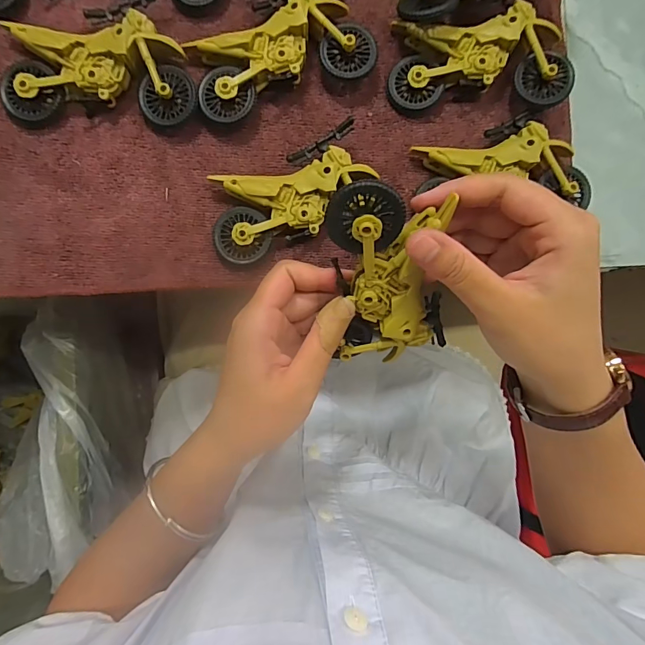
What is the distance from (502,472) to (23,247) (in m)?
0.452

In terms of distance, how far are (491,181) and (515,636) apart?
0.204m

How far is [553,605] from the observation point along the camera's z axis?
20.3 centimetres

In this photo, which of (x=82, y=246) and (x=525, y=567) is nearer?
(x=525, y=567)

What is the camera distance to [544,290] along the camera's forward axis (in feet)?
0.619

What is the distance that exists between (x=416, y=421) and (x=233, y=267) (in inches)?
8.80

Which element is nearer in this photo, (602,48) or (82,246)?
(82,246)

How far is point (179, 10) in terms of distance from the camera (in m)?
0.266

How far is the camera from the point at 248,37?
0.834ft

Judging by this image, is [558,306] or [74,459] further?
[74,459]

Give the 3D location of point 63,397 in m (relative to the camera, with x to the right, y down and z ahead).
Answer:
(-0.231, 0.066, 0.355)

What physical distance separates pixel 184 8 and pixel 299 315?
215mm

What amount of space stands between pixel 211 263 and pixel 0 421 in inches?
24.54

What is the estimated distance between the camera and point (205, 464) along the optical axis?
0.747ft

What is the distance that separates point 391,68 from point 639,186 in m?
0.204

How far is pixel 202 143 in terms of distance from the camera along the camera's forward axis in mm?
268

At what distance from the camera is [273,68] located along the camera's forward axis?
257 mm

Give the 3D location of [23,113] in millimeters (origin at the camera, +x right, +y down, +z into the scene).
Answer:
(-185, -129, 248)

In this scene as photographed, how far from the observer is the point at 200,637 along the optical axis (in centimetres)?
17.1

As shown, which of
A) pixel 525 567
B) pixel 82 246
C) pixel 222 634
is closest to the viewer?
pixel 222 634

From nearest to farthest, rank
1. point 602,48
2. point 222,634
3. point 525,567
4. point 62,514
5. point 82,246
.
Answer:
point 222,634
point 525,567
point 82,246
point 602,48
point 62,514

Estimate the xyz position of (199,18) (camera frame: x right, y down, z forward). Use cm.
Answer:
(-8.1, -19.9, 26.8)

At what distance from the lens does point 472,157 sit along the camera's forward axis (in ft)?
0.883
